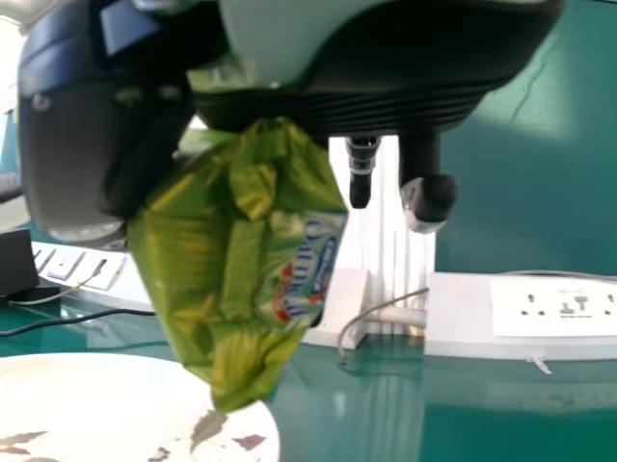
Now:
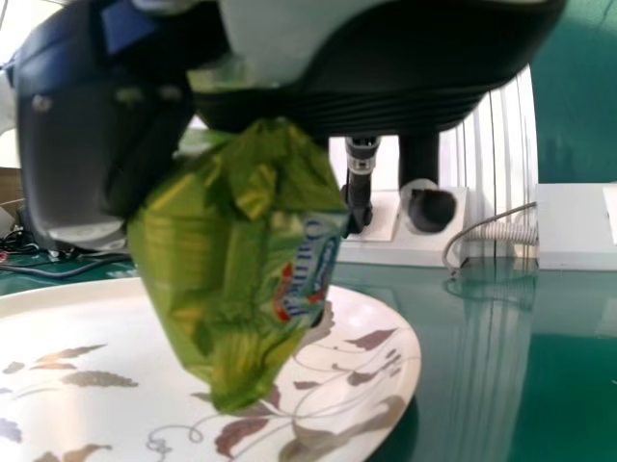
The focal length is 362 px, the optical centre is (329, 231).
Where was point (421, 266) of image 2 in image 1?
[321, 346]
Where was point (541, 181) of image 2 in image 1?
[436, 270]
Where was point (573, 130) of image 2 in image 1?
[469, 224]
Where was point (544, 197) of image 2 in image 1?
[437, 285]
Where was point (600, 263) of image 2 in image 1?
[480, 351]
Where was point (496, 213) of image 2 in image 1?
[394, 296]
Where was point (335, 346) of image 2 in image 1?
[223, 444]
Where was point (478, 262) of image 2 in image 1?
[376, 341]
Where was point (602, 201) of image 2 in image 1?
[488, 293]
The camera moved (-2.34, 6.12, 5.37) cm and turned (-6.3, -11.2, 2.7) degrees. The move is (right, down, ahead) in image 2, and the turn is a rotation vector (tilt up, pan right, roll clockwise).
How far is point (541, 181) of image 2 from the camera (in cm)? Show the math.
In image 1: (436, 270)
Lens distortion: too large to triangulate
Estimated depth: about 46.7 cm
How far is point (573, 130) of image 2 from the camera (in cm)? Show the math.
In image 1: (469, 224)
Lens distortion: too large to triangulate
Estimated depth: about 43.6 cm
